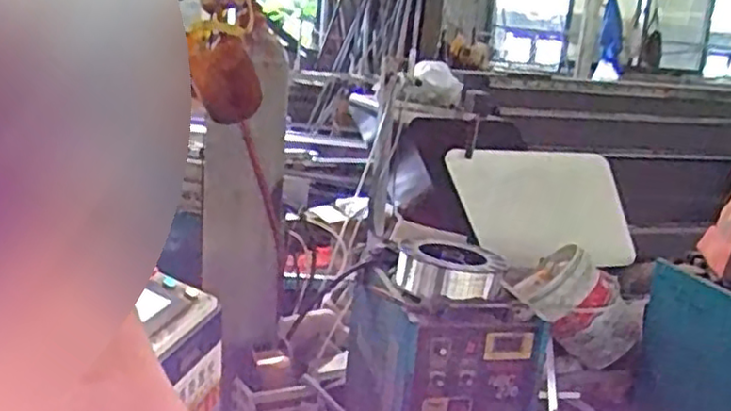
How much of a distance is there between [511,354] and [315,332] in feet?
3.14

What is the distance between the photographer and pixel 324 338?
2.56 metres

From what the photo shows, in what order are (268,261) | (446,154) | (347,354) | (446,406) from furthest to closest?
(446,154) > (347,354) > (268,261) > (446,406)

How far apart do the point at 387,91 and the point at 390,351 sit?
4.121ft

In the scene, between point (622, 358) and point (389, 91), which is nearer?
point (622, 358)

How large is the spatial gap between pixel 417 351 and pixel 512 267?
49.91 inches

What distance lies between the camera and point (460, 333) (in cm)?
176.1

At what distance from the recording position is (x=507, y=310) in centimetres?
182.0

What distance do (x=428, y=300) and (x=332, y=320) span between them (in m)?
0.88

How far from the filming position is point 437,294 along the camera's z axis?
1.80m

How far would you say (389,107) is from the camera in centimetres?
283.2

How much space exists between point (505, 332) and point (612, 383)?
0.87 meters

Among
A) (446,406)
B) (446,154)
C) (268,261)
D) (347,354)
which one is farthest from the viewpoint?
(446,154)

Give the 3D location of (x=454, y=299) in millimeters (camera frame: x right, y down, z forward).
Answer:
(224, 236, 1800)

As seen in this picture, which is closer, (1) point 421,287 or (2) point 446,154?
(1) point 421,287

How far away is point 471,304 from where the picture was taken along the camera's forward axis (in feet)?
5.78

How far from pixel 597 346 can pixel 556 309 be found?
205 mm

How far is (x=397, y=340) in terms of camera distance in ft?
6.01

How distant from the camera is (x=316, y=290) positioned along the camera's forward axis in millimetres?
2794

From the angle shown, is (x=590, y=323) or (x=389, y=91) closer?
(x=590, y=323)

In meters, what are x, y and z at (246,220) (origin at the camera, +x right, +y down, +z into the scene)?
(-0.338, 0.041, 2.034)

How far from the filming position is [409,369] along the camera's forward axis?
5.908 ft

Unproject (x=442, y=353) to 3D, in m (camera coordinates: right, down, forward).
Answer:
(0.188, 0.363, 1.754)
